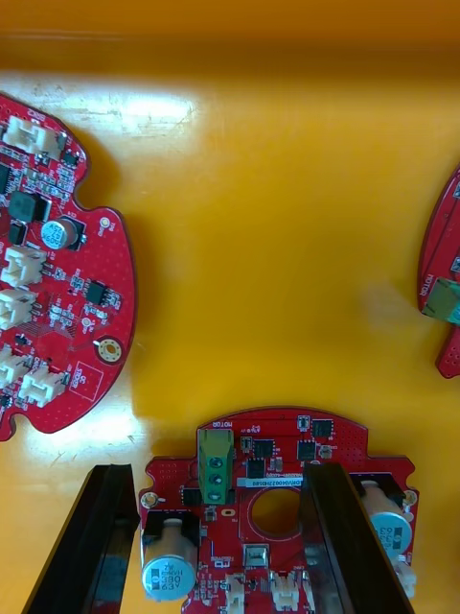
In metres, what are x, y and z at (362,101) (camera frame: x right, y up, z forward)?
(0.034, 0.047, 0.090)

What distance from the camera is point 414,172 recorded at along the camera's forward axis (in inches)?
3.73

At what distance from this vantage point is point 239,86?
0.089 meters

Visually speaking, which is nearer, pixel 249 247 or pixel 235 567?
pixel 249 247

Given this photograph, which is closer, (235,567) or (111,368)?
(111,368)

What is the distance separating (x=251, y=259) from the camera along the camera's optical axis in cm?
10.2

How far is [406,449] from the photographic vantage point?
12.2 centimetres

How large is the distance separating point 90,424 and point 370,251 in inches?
3.88

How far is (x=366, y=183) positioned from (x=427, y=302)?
0.036m

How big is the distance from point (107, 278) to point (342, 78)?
7.3 centimetres

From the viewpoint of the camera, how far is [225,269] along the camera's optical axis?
0.103 metres

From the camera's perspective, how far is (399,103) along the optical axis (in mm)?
90

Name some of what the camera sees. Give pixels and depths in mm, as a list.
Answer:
- round red circuit board [287,446]: 118 mm

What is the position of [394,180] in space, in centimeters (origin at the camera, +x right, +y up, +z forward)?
(4.4, 3.0, 9.5)

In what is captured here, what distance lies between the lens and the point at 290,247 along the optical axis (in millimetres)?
101

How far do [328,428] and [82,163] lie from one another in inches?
3.96

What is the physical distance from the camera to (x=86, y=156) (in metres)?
0.082
